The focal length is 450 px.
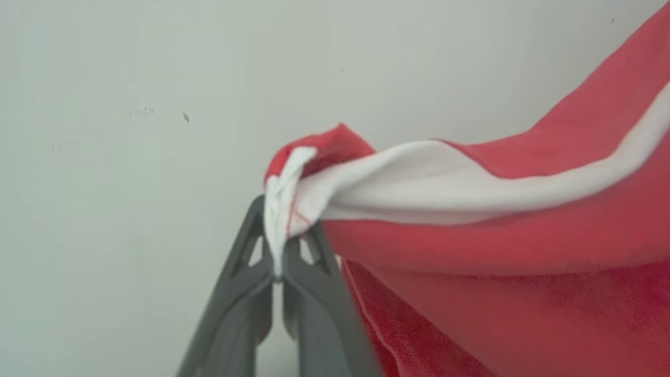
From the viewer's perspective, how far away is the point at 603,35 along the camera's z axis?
64.6 centimetres

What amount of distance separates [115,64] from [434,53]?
1.118 feet

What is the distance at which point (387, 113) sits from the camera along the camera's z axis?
51.2 cm

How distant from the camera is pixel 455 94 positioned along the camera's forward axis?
552mm

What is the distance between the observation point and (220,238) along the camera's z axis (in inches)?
17.83

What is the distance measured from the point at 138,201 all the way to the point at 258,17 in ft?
0.685

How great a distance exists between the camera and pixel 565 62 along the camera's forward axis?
62.5cm

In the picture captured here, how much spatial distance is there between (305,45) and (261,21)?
51mm

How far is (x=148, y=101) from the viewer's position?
388 mm

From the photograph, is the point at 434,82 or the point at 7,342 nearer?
the point at 7,342

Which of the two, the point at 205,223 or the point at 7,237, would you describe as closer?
the point at 7,237

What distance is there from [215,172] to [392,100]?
0.214m

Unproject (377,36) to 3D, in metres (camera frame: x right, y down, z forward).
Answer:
(0.044, -0.161, 0.482)

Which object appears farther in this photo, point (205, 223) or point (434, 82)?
point (434, 82)

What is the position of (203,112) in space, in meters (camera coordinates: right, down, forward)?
(-0.125, -0.073, 0.414)

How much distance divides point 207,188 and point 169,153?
5.2 cm

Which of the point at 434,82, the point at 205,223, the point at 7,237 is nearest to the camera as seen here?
the point at 7,237

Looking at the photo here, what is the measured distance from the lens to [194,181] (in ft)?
1.398

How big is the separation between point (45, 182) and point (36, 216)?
0.108 feet

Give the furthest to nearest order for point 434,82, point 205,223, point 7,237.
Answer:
point 434,82
point 205,223
point 7,237

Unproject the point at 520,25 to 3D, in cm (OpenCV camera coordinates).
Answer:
(22.3, -19.8, 57.1)

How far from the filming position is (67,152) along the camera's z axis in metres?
0.365

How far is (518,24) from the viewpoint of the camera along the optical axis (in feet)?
1.866
